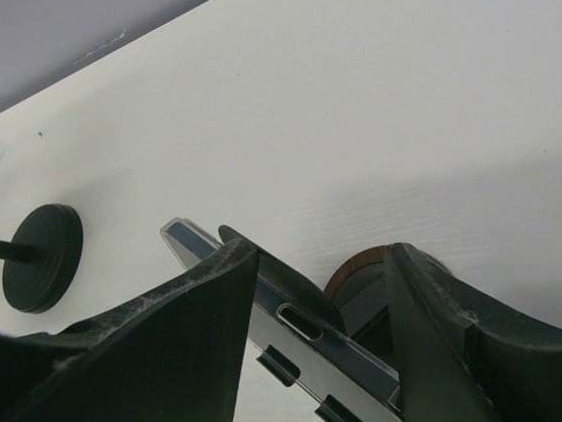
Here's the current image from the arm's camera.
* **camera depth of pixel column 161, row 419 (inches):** 2.7
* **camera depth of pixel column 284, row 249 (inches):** 12.1
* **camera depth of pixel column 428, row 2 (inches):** 11.6
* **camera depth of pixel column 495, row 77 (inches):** 9.9
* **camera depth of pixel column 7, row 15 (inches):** 19.2
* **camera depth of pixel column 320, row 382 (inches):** 6.9
